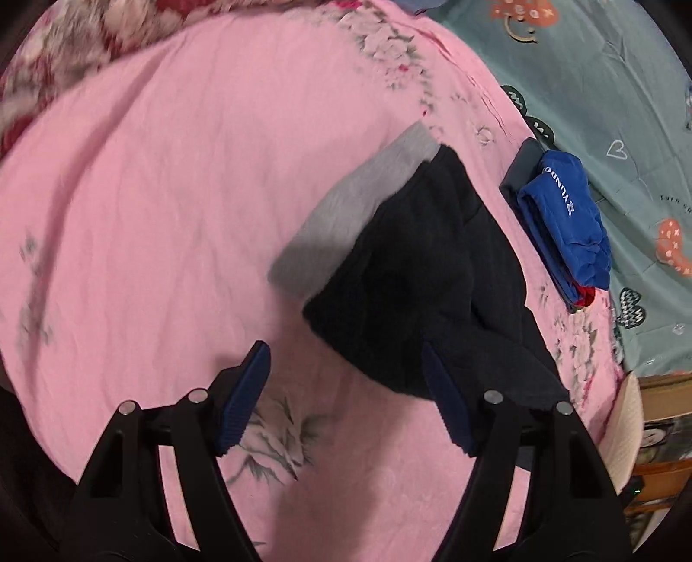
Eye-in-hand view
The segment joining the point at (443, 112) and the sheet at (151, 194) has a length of 0.34 meters.
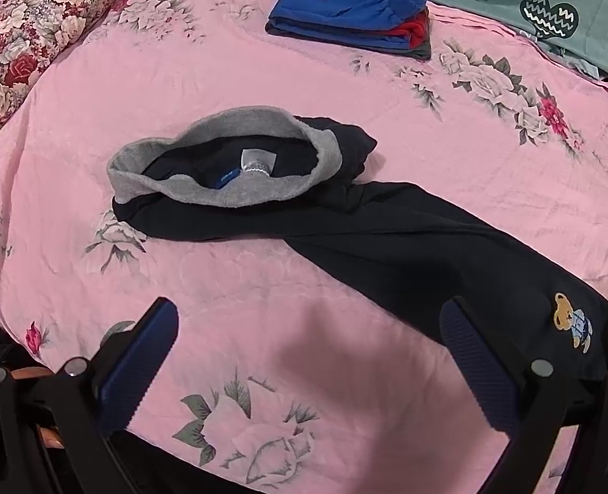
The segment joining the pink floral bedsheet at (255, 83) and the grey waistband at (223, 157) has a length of 0.17 meters.
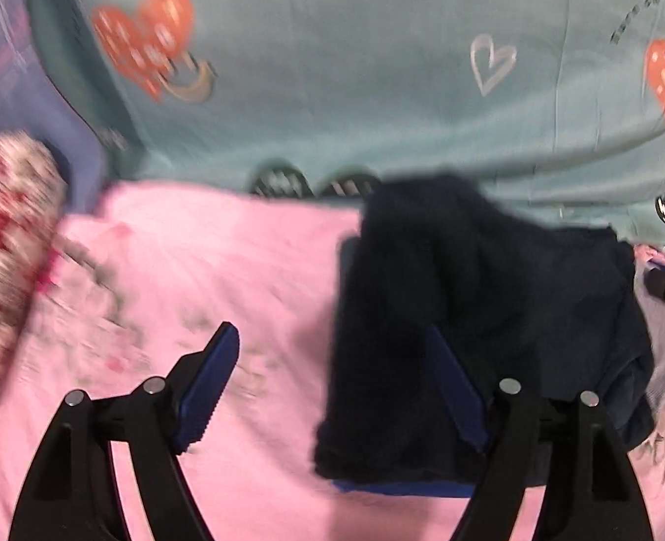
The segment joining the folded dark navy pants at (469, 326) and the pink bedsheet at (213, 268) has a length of 0.24 meters.
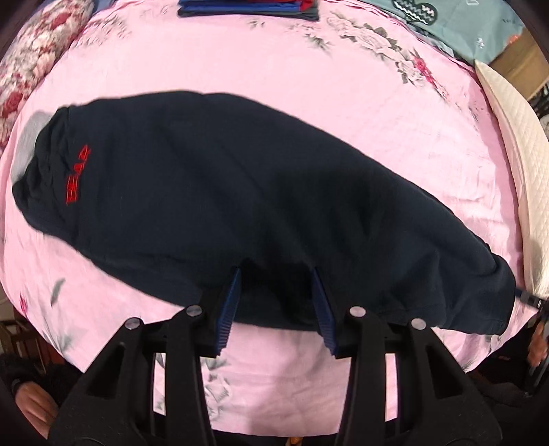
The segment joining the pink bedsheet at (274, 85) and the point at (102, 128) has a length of 0.18 meters.
